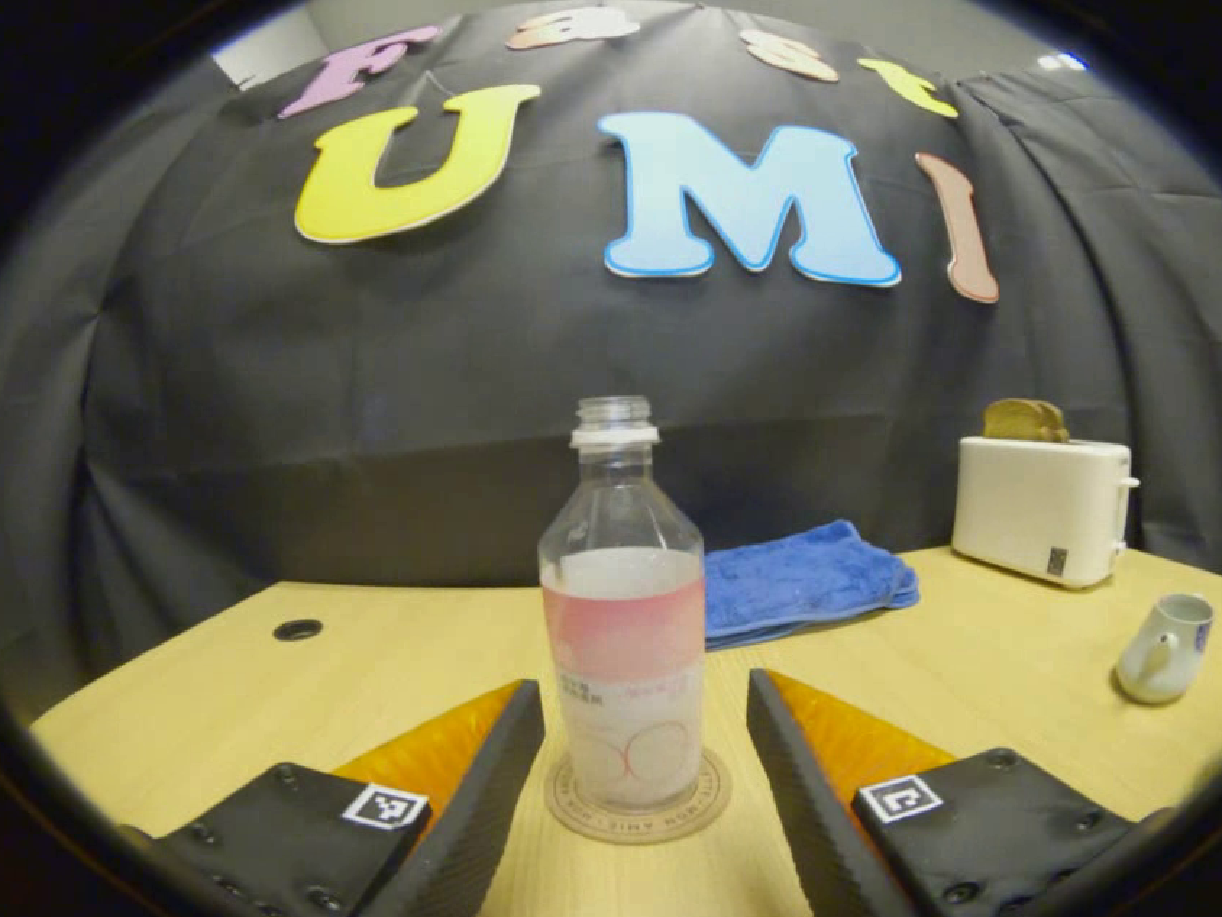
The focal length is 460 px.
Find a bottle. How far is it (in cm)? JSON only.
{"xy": [620, 545], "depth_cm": 15.2}
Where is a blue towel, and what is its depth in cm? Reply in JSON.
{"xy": [812, 578], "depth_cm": 42.5}
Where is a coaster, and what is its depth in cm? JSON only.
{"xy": [620, 827], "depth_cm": 16.7}
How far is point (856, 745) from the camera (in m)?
0.089
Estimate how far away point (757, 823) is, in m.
0.165
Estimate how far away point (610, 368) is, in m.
0.487
